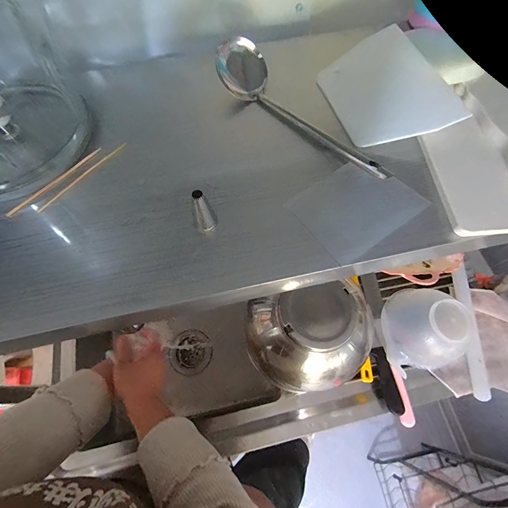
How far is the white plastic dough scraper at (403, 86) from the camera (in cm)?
27.8
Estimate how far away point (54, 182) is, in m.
0.257
